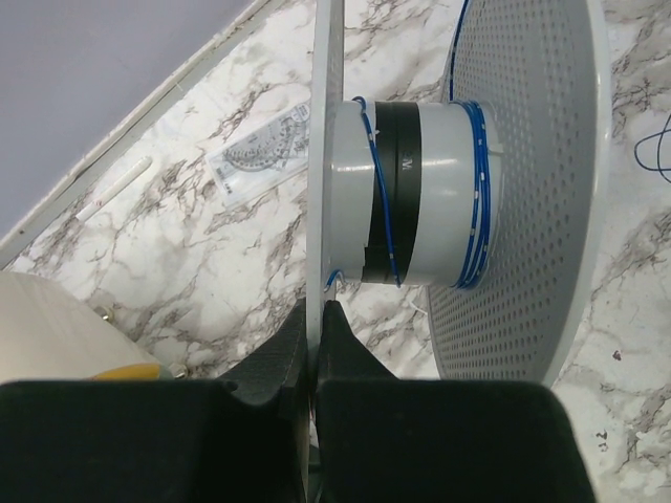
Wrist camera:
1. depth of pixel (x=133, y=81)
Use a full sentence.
Pixel (x=133, y=81) is at a depth of 52.2 cm.
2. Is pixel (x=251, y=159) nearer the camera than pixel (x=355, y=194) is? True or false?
false
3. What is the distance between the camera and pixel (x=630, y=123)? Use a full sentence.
By my estimate, pixel (x=630, y=123) is 43.1 cm from the camera.
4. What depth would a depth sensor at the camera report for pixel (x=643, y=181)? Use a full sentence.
Pixel (x=643, y=181) appears at a camera distance of 42.2 cm.
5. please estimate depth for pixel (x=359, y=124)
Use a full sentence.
From the lens, pixel (x=359, y=124) is about 15.2 cm away.
